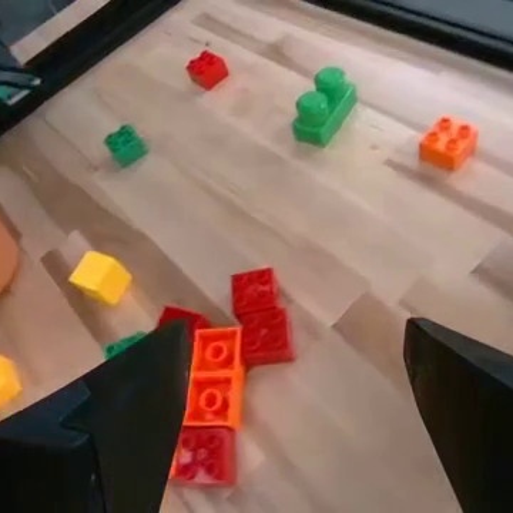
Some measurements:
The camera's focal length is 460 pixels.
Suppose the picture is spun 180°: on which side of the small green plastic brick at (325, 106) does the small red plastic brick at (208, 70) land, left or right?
right

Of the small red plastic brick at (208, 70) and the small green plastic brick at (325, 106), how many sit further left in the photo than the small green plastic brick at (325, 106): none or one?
one

